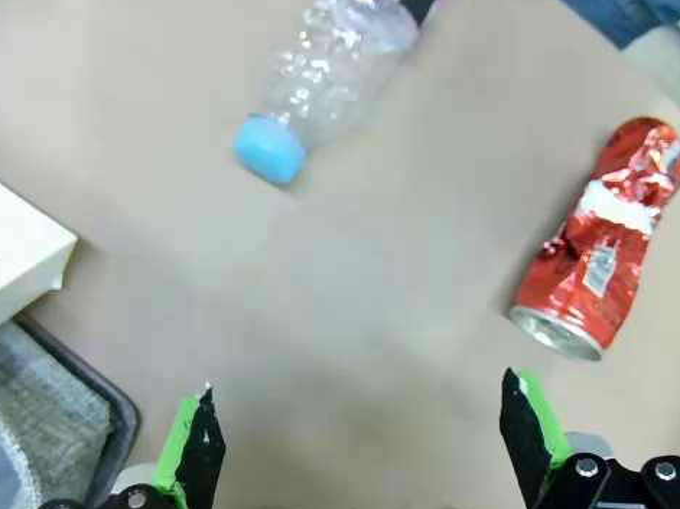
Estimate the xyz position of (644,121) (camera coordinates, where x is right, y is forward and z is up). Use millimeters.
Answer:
(165, 246, 73)

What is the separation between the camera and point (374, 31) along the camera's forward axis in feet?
0.757

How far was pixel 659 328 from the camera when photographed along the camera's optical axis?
278mm

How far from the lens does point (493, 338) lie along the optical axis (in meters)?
0.263

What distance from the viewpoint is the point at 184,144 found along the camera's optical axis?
0.255 m

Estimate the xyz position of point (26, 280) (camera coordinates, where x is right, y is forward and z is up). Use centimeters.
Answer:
(-13.0, 19.1, -1.0)

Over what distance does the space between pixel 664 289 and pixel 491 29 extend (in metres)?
0.190

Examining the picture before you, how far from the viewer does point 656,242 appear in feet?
0.934

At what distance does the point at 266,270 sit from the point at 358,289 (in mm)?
46

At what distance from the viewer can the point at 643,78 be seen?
0.301m

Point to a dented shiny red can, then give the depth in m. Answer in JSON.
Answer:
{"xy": [602, 241], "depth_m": 0.231}

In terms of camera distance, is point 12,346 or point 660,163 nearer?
point 12,346

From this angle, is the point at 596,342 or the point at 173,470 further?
the point at 596,342

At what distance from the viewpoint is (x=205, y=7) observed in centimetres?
26.6

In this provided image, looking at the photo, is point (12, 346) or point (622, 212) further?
point (622, 212)

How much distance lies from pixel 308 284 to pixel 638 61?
1.475 metres

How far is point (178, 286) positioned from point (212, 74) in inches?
4.41

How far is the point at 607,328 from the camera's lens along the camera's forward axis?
22.2 cm
